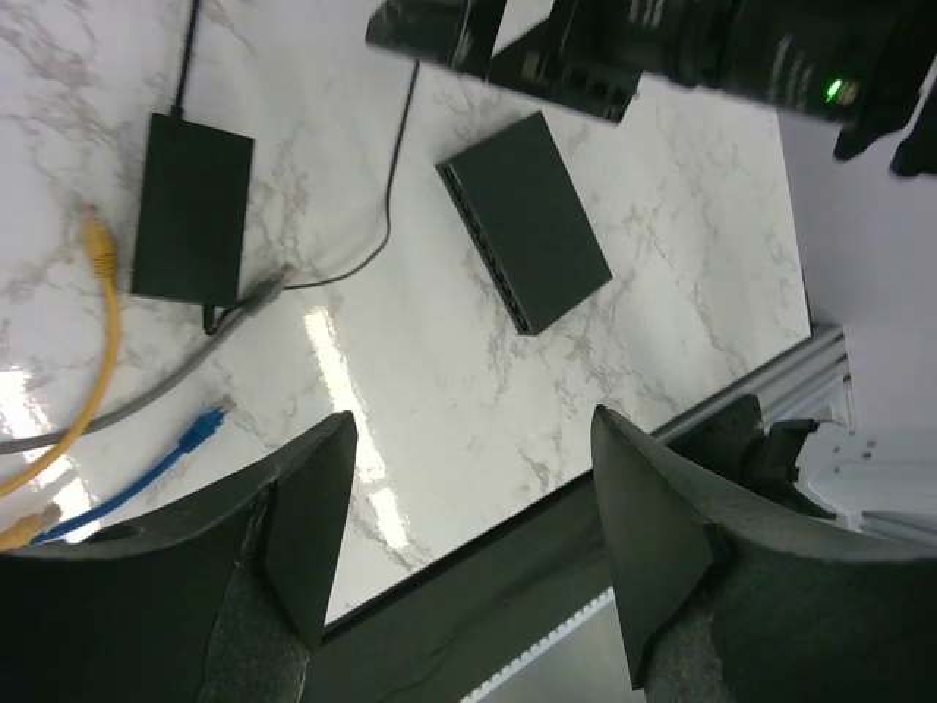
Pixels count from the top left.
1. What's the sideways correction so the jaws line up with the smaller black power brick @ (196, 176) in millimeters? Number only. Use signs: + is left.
162
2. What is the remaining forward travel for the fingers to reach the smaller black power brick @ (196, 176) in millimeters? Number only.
212
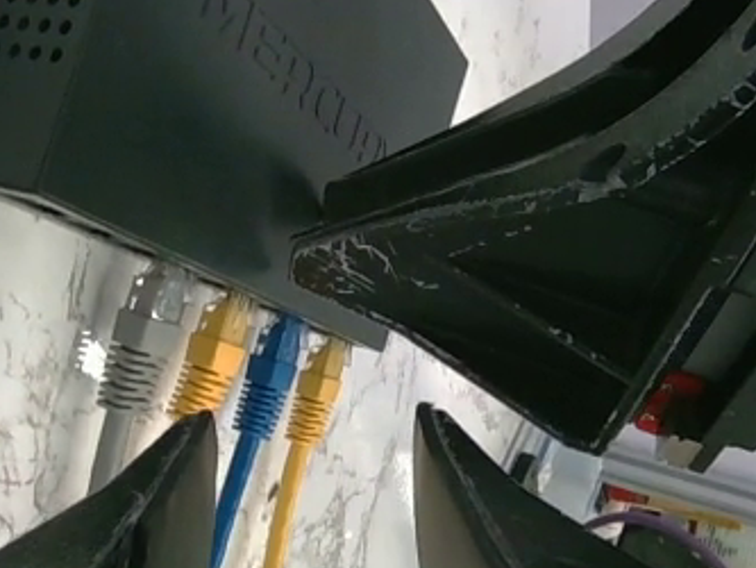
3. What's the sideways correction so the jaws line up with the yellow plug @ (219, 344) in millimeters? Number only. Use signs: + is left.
23
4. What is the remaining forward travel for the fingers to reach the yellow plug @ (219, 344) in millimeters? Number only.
51
